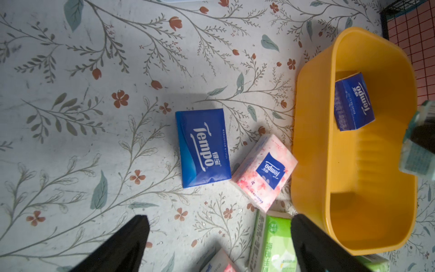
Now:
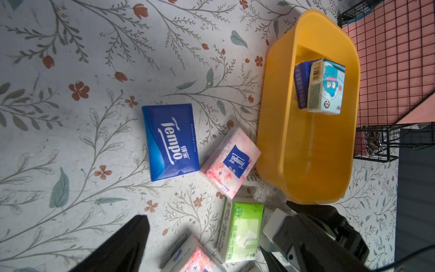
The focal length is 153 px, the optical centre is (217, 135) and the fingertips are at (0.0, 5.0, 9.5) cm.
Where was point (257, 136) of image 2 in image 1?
[293, 144]
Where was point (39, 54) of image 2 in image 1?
[90, 68]
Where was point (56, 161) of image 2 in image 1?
[98, 164]
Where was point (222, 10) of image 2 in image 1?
[252, 16]
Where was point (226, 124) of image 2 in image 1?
[257, 131]
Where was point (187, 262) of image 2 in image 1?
out of view
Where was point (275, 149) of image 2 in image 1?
[317, 163]
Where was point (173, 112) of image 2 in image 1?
[205, 117]
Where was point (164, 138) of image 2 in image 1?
[196, 143]
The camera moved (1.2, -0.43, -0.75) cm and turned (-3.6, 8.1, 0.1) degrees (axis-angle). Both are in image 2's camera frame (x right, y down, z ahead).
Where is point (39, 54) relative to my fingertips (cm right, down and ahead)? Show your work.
In image 1: (90, 68)
Lens distortion: small
Corrected for the turn = (90, 68) rotated by (3.6, -8.1, -0.1) degrees = (43, 45)
Disparity in y = 45 - 54 = -9 px, too small to triangulate
Depth by eye ≈ 13.7 cm
Right of the camera ≈ -16.0 cm
Down from the camera ≈ -6.8 cm
Offset = (right, down, depth) - fingertips = (-16.0, -6.8, 13.7) - (0.0, 5.0, 9.5) = (-16.0, -11.8, 4.2) cm
Would closing now pinch that exact spot? no
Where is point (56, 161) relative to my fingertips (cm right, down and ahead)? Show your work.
In image 1: (98, 164)
Lens distortion: small
Corrected for the turn = (98, 164) rotated by (3.6, -8.1, -0.1) degrees = (60, 158)
Disparity in x = 60 - 56 = 4 px, too small to triangulate
Depth by eye ≈ 14.3 cm
Right of the camera ≈ -15.1 cm
Down from the camera ≈ 2.2 cm
Offset = (right, down, depth) - fingertips = (-15.1, 2.2, 14.3) - (0.0, 5.0, 9.5) = (-15.1, -2.8, 4.8) cm
Would closing now pinch that exact spot? no
